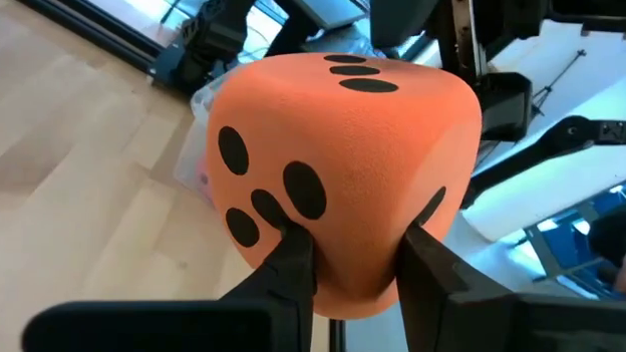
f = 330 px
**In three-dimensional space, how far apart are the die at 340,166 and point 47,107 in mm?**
Point 47,107 lies at a distance from the die at 340,166 of about 506 millimetres.

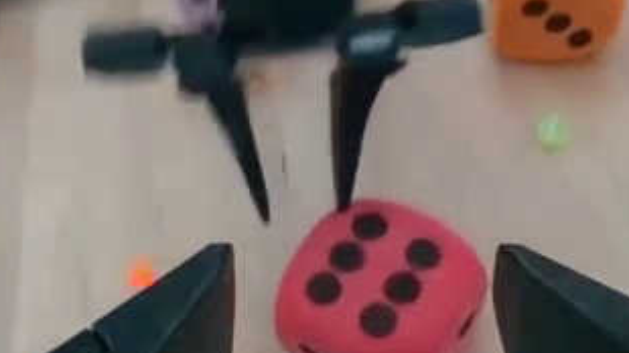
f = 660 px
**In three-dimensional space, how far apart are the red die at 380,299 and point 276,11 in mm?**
Point 276,11 lies at a distance from the red die at 380,299 of about 135 millimetres.

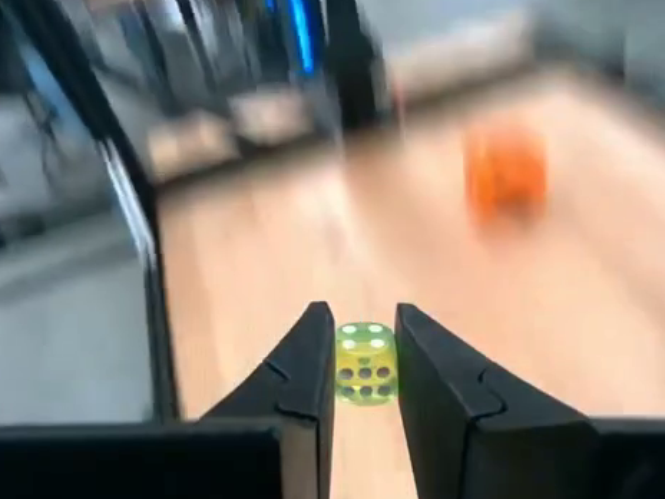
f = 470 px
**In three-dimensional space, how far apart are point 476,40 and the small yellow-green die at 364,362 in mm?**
The small yellow-green die at 364,362 lies at a distance from point 476,40 of about 934 millimetres.

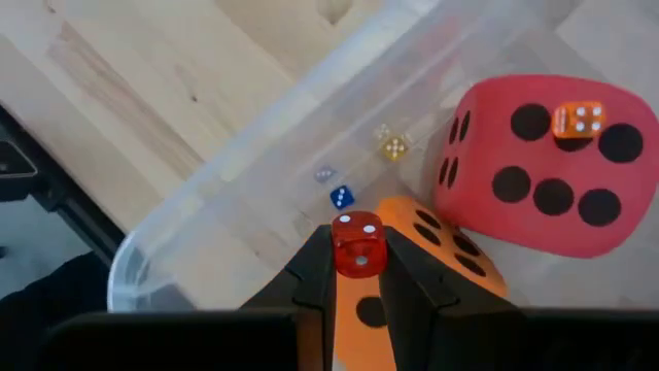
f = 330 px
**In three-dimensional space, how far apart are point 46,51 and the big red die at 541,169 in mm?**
The big red die at 541,169 lies at a distance from point 46,51 of about 371 millimetres.

